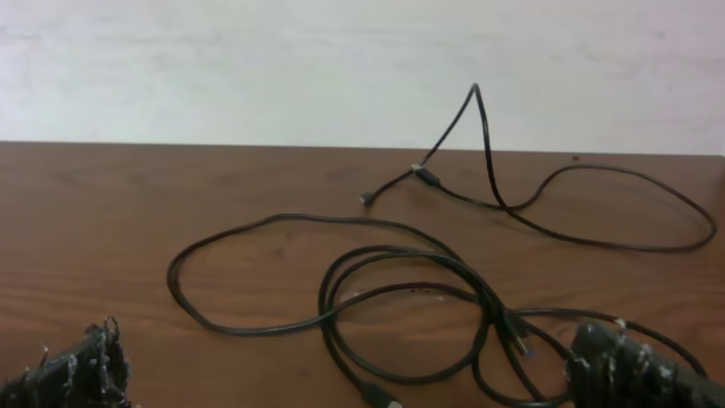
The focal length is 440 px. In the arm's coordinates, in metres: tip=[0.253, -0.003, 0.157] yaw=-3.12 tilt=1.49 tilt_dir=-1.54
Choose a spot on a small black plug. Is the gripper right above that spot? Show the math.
Small black plug: pixel (380, 400)
Going straight down, the gripper lands: below the picture
Error right in the picture ≈ 0.024 m
Error up in the picture ≈ 0.110 m
Picture right, in the arm's axes = (cos(yaw), sin(yaw)) = (cos(-3.12), sin(-3.12)) = (-1.000, -0.022)
Picture up, in the arm's axes = (-sin(yaw), cos(yaw)) = (0.022, -1.000)
Move = error right * picture right + error up * picture up = 0.024 * (-1.000, -0.022) + 0.110 * (0.022, -1.000) = (-0.022, -0.111) m
Target = tip + move = (0.253, -0.003) + (-0.022, -0.111) = (0.231, -0.114) m
Length of the move = sqrt((-0.022)^2 + (-0.111)^2) = 0.113 m
Lined up (within 0.02 m)? 0.113 >= 0.02, so no
